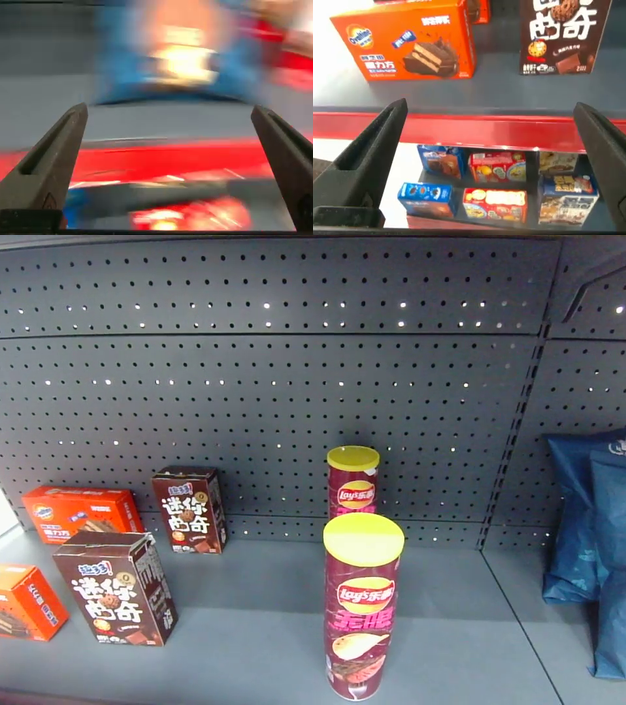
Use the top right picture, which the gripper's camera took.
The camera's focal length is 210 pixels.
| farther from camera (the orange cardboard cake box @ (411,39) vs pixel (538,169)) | Pixel (538,169). |
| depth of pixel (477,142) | 25.8 cm. |
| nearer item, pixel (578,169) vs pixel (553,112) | Pixel (553,112). |
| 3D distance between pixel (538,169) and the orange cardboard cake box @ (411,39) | 50.6 cm. |
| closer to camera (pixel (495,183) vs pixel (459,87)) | Pixel (459,87). |
